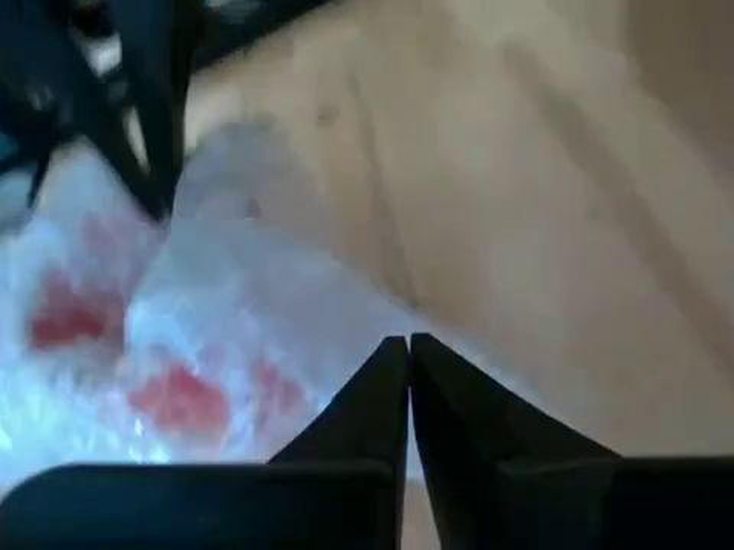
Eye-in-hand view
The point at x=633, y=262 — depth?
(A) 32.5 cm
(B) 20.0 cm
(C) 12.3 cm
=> B
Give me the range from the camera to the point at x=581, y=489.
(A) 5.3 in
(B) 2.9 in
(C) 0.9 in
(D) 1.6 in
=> D
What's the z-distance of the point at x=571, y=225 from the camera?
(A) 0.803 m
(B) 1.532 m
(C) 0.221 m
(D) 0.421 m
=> C
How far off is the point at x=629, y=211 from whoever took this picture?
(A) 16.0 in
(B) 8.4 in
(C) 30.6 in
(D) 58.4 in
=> B
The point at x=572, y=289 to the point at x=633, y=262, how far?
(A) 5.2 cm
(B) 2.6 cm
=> B
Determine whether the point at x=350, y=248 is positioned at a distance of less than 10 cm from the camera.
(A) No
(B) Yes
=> A
